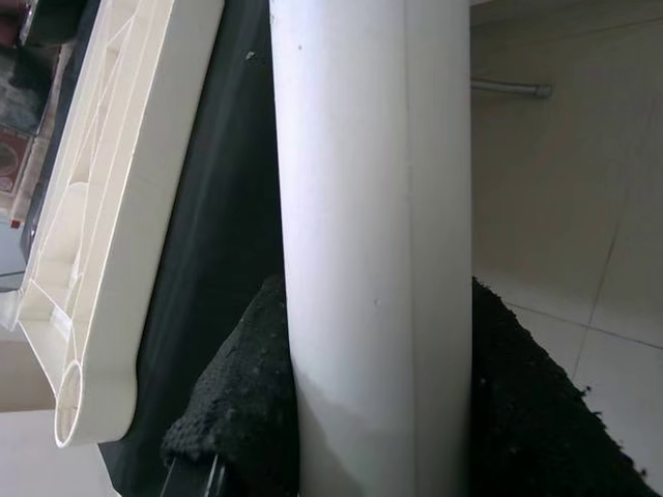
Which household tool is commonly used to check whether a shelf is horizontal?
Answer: A spirit level
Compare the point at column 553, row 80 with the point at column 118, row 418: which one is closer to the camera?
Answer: the point at column 118, row 418
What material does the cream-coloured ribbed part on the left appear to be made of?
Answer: It appears to be made of moulded plastic.
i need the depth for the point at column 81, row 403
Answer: 22.8 centimeters
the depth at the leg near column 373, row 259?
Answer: 5.8 centimeters
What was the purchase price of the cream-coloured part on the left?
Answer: The photo cannot show its price.
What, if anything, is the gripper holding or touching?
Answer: The gripper is holding a long, smooth white object that resembles a tube.
